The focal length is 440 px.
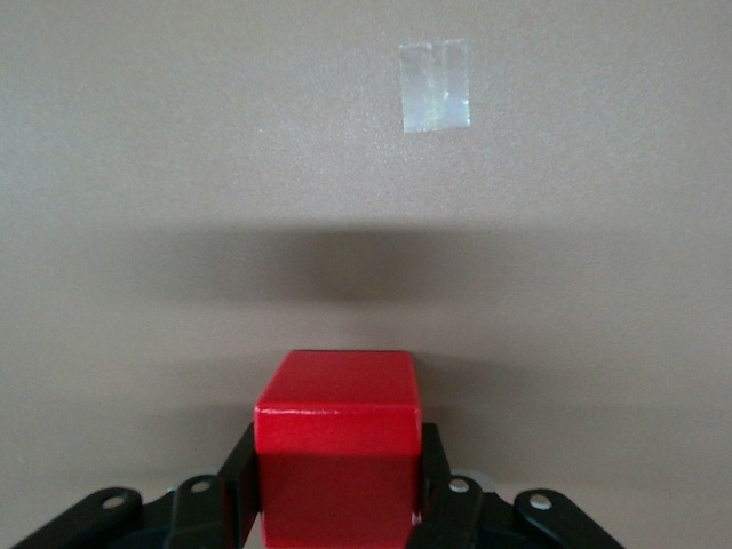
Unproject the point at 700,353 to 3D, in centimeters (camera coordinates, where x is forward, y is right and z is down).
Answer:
(16.9, 12.8, 2.9)

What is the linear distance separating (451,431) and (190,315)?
11.3cm

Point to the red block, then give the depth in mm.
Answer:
(337,447), 131 mm

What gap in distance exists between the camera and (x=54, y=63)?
156 mm

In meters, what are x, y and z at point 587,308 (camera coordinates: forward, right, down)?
(0.167, 0.083, 0.011)

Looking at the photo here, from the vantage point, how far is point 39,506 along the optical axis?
190 millimetres

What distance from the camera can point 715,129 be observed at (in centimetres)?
15.4

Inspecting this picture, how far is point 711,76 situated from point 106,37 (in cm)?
20.9

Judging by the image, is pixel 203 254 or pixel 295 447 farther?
pixel 203 254

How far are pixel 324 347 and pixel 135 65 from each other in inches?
4.81

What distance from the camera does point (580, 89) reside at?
153mm

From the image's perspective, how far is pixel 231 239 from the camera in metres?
0.166

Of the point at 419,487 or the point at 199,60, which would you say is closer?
the point at 419,487

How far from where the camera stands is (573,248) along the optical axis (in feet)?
0.535

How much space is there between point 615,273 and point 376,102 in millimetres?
108

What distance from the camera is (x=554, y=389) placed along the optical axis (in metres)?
0.174

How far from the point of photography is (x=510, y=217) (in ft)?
0.530
